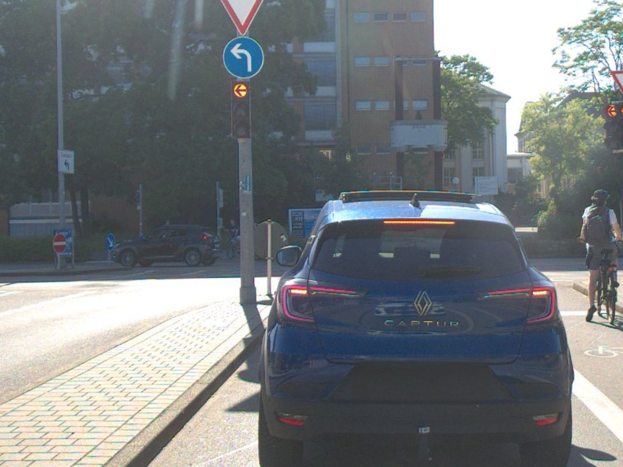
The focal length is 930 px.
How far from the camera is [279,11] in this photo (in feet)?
182

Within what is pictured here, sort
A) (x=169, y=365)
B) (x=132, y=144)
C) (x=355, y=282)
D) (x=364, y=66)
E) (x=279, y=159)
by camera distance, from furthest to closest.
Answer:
(x=364, y=66), (x=279, y=159), (x=132, y=144), (x=169, y=365), (x=355, y=282)

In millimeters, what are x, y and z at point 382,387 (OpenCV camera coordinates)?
(363, 756, 4782)

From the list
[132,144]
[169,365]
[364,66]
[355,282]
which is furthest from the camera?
[364,66]

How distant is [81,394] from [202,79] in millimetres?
44999

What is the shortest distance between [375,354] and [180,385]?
10.3ft

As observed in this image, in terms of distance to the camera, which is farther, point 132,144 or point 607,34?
point 607,34

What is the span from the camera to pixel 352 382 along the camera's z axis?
467 centimetres

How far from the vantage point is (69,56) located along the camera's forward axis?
169 feet

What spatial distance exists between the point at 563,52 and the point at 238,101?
26320 millimetres

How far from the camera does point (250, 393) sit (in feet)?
25.4

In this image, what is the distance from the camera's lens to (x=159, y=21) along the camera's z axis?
5176cm

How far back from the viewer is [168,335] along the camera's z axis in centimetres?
1051

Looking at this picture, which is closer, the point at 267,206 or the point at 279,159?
the point at 267,206

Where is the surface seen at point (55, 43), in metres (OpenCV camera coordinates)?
(-13.68, -9.76, 51.39)

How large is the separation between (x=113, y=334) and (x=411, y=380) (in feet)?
24.9

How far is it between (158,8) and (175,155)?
7.73 metres

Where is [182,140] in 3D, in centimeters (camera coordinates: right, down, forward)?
(-721, -502, 5341)

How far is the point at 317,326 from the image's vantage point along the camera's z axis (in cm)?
493

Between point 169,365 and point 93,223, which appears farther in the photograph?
point 93,223

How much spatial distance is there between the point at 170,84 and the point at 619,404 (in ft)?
149

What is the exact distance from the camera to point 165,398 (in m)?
7.12

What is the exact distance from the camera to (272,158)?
63.6 metres
